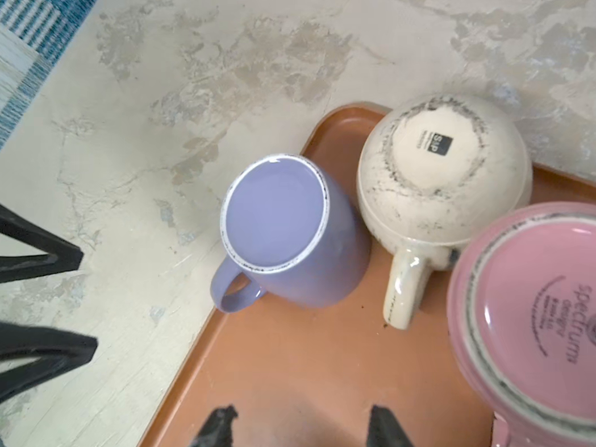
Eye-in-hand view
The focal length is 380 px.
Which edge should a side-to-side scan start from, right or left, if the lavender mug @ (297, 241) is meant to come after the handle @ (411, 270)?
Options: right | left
right

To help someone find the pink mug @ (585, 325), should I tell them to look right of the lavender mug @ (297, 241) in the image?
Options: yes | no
yes

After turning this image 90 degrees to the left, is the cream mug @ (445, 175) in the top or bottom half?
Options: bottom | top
top

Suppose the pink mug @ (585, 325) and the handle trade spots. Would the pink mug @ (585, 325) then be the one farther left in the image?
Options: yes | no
yes

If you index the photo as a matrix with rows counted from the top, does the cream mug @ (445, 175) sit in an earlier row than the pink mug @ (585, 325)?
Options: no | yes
yes

